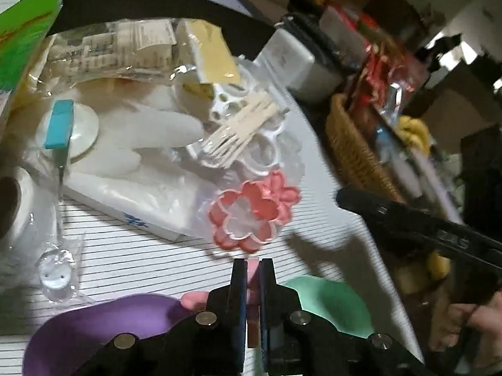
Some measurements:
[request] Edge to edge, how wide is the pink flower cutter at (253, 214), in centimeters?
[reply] 4.6 centimeters
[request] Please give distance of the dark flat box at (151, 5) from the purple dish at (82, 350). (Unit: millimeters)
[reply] 310 millimeters
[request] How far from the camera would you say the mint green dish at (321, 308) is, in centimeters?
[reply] 21.7 centimeters
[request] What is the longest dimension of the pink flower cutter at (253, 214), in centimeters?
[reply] 7.4 centimeters
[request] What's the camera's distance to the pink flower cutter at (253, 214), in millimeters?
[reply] 186 millimeters
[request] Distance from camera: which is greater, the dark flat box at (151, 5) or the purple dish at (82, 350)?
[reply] The dark flat box
